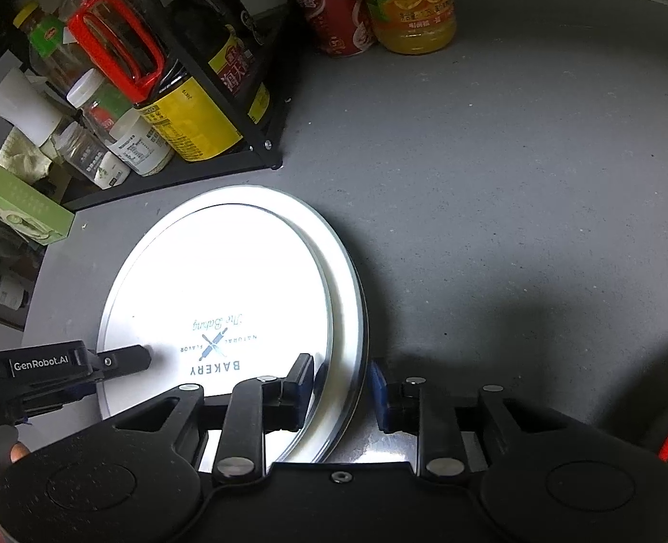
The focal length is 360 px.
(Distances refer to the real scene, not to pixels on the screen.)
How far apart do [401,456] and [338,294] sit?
0.09 meters

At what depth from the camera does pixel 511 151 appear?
8.19 inches

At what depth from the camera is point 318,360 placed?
0.487ft

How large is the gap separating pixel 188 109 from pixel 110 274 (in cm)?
18.7

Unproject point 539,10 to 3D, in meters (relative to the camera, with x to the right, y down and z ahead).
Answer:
(0.211, -0.273, 0.248)

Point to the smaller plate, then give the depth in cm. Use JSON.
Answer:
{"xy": [226, 273], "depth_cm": 19.3}

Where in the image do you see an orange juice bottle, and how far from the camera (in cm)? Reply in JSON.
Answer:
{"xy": [413, 10], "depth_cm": 22.6}

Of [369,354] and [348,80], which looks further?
[348,80]

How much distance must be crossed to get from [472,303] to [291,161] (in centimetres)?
17.4

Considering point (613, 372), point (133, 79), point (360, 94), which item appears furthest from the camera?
point (360, 94)

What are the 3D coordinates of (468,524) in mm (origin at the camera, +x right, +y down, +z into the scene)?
(20, 38, 41)

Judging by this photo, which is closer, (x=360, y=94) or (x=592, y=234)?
(x=592, y=234)

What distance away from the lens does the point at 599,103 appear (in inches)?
7.72

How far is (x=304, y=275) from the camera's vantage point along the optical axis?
0.17 m

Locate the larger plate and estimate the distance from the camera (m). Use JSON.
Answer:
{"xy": [348, 273], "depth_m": 0.163}

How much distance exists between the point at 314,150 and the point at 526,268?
0.18 m

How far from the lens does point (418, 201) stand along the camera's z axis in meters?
0.22

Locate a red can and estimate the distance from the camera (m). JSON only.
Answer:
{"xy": [336, 14], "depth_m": 0.257}

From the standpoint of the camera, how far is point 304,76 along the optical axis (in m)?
0.31

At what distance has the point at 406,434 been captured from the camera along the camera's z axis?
0.551 ft

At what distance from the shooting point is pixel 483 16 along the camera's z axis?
0.27m
